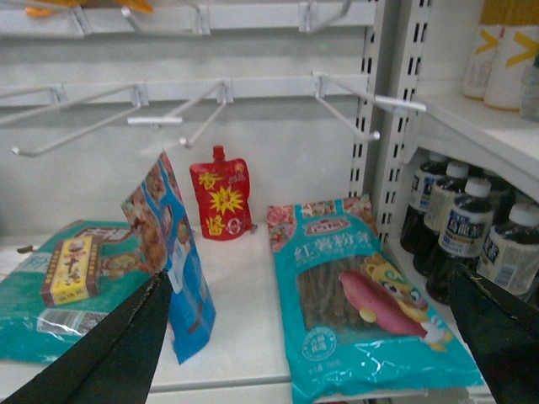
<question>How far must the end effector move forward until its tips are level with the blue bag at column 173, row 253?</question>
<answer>8.4 in ahead.</answer>
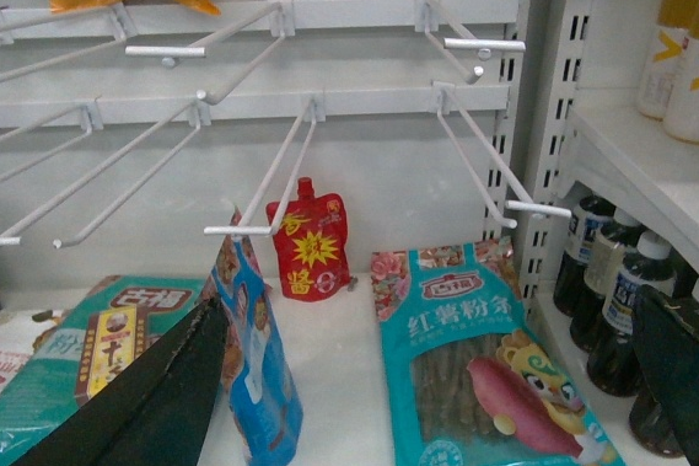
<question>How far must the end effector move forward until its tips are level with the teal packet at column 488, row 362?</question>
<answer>11.0 in ahead.</answer>
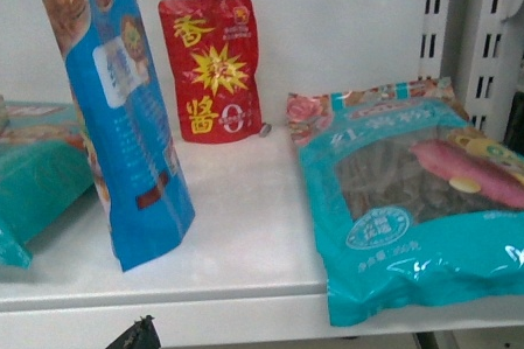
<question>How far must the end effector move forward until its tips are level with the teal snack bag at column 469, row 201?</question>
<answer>7.5 in ahead.</answer>
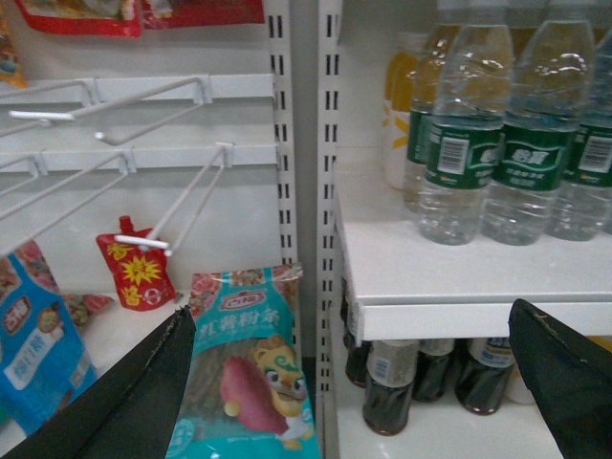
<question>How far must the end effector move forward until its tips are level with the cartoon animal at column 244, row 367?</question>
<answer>10.6 in ahead.</answer>
